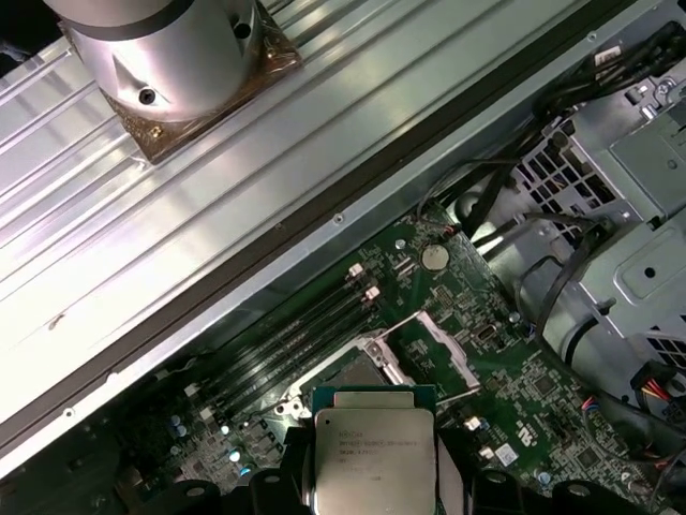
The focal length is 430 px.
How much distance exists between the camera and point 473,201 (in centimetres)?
34.5

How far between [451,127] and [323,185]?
0.189 metres

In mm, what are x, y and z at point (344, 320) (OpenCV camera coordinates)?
(1, 43, 320)

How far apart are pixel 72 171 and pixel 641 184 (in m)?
0.435

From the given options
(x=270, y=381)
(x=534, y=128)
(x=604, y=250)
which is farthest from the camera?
(x=270, y=381)

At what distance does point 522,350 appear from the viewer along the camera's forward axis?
1.031ft

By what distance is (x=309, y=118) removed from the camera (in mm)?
367

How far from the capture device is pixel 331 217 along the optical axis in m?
0.180

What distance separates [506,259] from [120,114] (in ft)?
1.142

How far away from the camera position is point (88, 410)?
174 mm

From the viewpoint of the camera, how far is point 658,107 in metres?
0.238

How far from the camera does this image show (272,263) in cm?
17.8

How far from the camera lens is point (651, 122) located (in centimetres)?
24.5

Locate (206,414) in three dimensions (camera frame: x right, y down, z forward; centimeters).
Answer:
(-9.7, 10.7, 29.9)

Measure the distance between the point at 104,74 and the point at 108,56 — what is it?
0.097 feet

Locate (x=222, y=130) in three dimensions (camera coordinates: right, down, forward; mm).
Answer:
(-106, -116, 370)

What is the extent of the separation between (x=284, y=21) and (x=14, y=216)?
295 mm

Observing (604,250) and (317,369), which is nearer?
(604,250)

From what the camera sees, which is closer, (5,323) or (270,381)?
(270,381)

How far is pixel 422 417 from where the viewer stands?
0.143 meters

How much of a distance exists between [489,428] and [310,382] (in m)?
0.135

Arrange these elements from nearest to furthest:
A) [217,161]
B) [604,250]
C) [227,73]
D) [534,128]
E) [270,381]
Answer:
[604,250]
[534,128]
[270,381]
[227,73]
[217,161]
